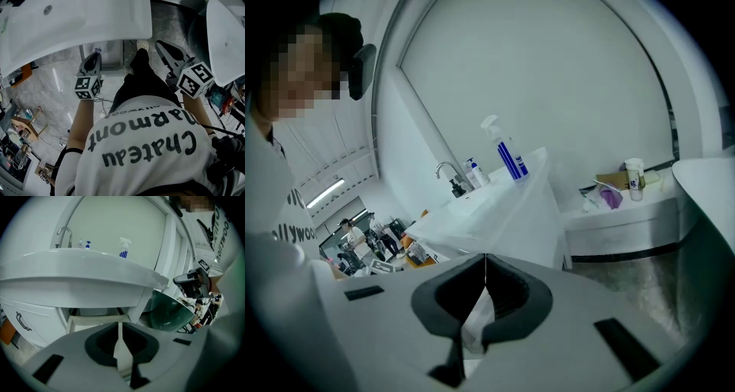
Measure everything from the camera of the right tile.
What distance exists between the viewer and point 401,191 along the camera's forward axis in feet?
7.580

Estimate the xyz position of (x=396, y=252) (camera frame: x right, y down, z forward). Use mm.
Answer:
(-2539, 1512, 2555)

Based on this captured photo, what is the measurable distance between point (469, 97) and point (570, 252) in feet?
4.138

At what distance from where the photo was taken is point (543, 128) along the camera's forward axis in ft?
1.816

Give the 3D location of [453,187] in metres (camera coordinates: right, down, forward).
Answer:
(-0.244, -0.079, 0.816)

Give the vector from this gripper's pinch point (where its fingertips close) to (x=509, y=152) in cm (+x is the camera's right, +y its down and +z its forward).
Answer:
(7.7, -19.9, 24.2)

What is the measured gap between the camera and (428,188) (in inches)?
50.85

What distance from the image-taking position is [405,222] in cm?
358.1

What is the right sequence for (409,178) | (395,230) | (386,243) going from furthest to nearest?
(395,230) > (386,243) > (409,178)

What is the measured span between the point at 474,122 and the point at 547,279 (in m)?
0.917

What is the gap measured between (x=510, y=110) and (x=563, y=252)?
90.9 centimetres

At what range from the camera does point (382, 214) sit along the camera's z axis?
3.123 meters

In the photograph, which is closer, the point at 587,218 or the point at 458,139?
the point at 587,218

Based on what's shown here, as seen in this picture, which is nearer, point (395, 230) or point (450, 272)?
point (450, 272)

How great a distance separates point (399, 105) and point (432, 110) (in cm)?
40.8

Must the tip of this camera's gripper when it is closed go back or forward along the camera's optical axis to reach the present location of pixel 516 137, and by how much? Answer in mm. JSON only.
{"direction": "forward", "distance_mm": 555}

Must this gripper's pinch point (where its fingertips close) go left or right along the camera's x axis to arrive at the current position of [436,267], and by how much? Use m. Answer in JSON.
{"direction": "left", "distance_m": 0.033}

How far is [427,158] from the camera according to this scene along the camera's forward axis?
38.19 inches

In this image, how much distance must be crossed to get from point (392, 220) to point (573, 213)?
469.1cm

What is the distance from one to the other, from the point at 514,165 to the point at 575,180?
0.506 meters

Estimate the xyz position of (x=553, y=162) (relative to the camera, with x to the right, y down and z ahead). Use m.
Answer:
(0.395, -0.213, 0.624)

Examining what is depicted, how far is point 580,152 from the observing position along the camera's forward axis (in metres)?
0.510

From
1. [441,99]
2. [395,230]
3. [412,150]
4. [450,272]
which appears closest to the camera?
[450,272]

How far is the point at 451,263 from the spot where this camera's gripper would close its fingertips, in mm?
29

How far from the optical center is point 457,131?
85.6 cm

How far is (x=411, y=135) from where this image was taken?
0.939 meters

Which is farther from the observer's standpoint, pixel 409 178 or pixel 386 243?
pixel 386 243
